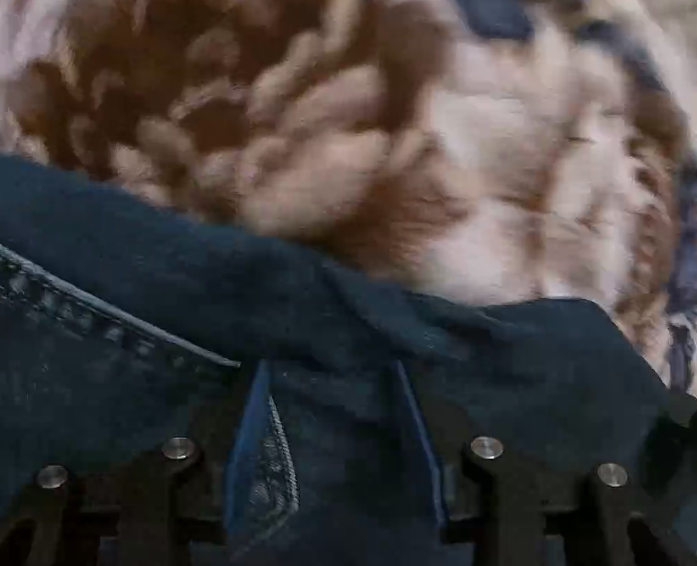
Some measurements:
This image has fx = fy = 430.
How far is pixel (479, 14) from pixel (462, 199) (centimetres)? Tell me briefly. Pixel (479, 14) and pixel (462, 199) are 6.6cm apart.
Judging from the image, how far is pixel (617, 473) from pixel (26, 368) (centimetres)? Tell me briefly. Measured in 3D, the distance from pixel (617, 473) to pixel (26, 368) is 13.9cm.
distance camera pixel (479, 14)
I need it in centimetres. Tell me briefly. From where the picture was taken, pixel (479, 14) is about 12.1cm away.
